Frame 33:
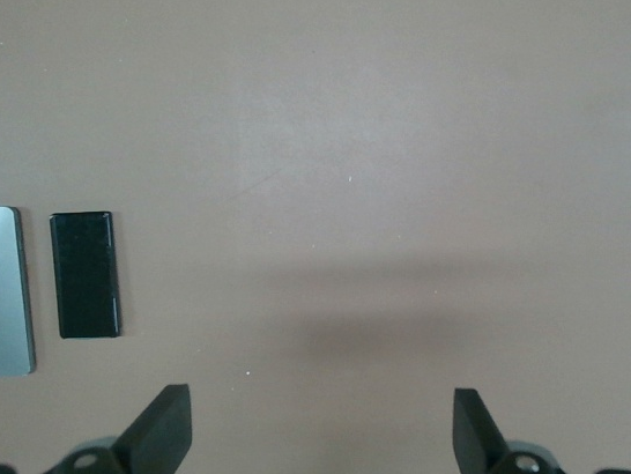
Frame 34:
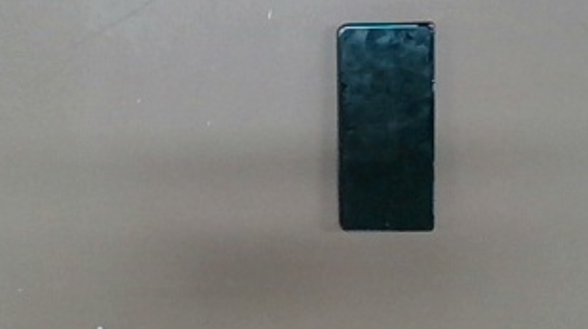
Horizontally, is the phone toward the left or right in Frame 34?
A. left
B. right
B.

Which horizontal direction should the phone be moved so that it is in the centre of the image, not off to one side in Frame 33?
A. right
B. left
A.

